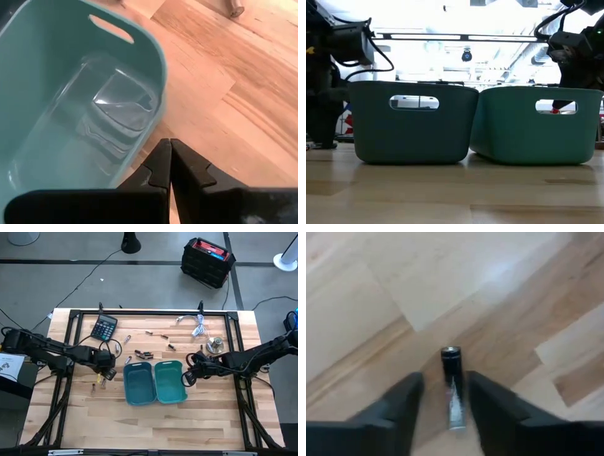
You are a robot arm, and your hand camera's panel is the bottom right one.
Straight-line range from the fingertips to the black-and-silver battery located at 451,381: 0.012m.
